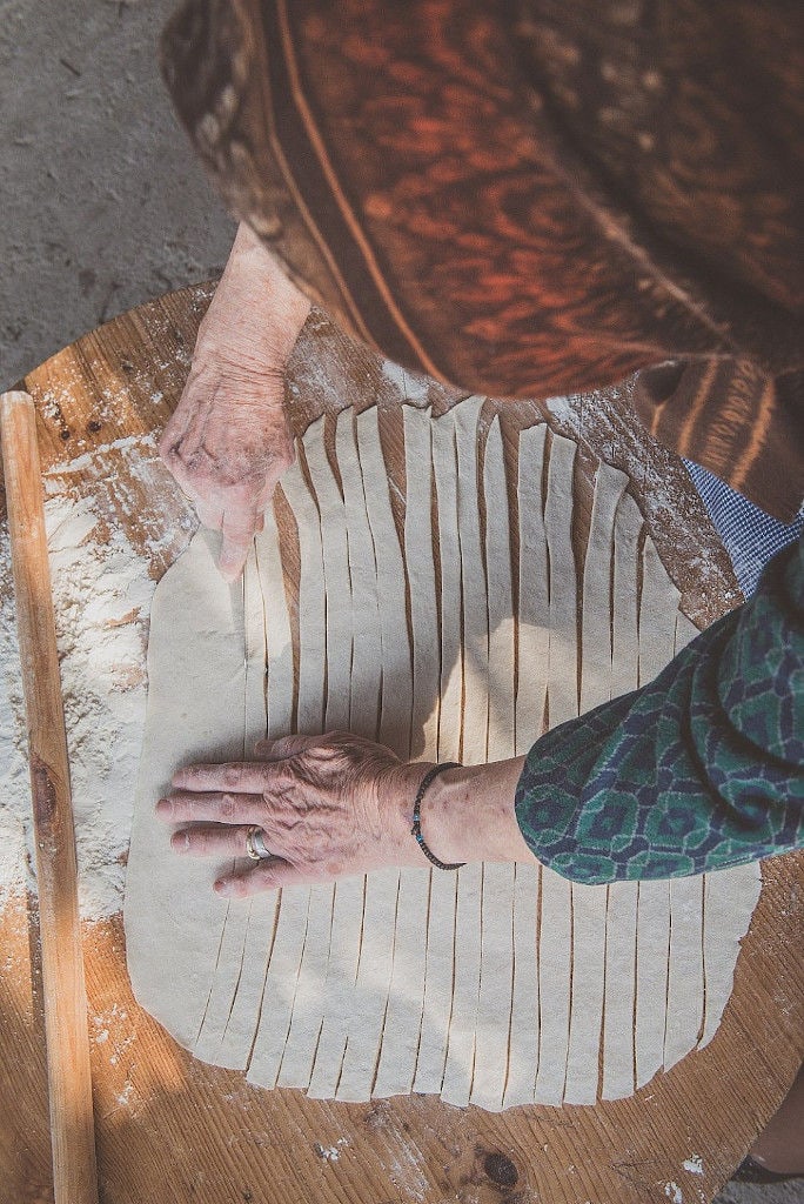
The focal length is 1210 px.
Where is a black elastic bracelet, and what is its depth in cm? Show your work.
Pixel: (417, 815)
Endpoints: (430, 769), (437, 868)
Size in pixels = sqrt((437 - 430)**2 + (868 - 769)**2) = 99 px
Real size ~ 6.5 cm
Distance from the camera = focal length * real size / size in pixels = 1210 * 6.5 / 99 = 79.4 cm
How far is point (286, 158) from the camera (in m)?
0.487
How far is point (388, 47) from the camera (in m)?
0.465
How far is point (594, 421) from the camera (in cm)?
91.7
